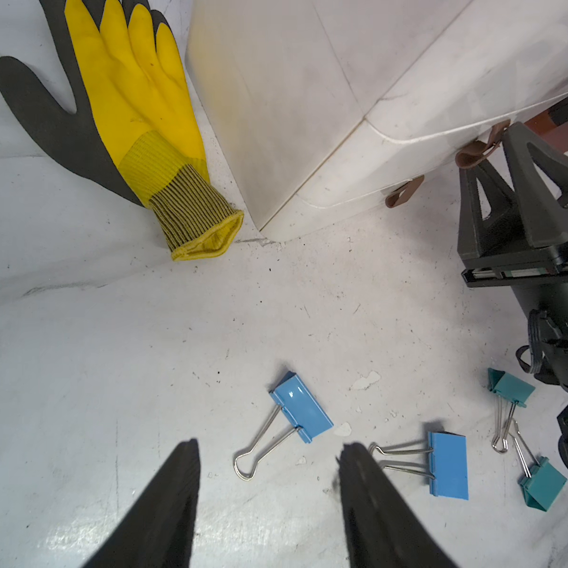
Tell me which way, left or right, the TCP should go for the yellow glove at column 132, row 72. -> Left.
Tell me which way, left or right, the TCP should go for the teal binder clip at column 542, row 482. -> Right.
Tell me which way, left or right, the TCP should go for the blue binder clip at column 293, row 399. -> Right.
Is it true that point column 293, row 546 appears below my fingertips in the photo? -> Yes.
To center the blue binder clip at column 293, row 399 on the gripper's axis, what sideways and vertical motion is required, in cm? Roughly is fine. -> Go 1 cm to the right and 11 cm down.
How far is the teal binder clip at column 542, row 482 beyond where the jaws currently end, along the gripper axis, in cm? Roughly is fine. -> About 15 cm, forward only.
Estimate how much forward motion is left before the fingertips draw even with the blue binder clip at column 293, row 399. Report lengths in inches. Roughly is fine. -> 5 in along the approach axis.
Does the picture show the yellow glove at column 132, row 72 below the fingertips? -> No.
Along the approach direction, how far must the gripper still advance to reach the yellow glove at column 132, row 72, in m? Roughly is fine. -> Still 0.23 m.
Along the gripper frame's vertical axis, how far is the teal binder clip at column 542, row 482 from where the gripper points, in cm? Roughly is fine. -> The gripper's vertical error to the teal binder clip at column 542, row 482, expressed in its own frame, is 25 cm down.
